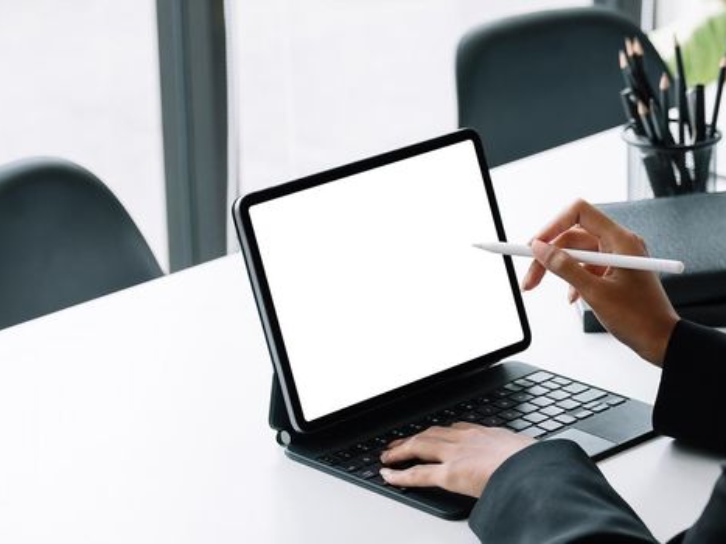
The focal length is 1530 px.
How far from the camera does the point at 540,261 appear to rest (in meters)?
1.31

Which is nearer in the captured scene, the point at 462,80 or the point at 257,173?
the point at 462,80

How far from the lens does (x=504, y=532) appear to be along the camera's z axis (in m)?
1.08

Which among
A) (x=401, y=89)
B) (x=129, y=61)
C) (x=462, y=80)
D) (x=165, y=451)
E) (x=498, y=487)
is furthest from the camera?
(x=401, y=89)

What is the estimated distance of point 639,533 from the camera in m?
1.03

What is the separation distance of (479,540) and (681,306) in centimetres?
52

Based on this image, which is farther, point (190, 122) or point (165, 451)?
point (190, 122)

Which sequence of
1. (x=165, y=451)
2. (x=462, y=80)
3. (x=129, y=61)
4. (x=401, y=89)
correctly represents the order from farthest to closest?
(x=401, y=89) > (x=129, y=61) > (x=462, y=80) > (x=165, y=451)

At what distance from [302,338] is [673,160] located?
67 centimetres

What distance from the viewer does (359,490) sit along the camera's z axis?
1232 millimetres

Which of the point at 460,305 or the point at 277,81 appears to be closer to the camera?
the point at 460,305

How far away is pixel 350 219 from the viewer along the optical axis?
4.33 ft

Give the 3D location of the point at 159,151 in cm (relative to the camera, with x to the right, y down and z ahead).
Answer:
(-41, -24, 310)

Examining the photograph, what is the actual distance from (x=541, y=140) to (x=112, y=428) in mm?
1455

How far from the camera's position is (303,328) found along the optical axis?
1.29 metres

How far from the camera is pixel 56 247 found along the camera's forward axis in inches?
73.8

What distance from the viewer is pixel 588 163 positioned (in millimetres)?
2156

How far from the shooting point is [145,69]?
3087 millimetres

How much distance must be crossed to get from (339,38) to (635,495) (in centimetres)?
247

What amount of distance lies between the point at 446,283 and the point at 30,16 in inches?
68.1

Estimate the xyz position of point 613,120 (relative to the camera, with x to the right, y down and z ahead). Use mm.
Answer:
(448, -272, 2725)

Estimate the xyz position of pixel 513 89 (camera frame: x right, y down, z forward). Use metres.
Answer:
(0.26, -0.31, 2.63)

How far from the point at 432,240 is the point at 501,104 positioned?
4.22ft
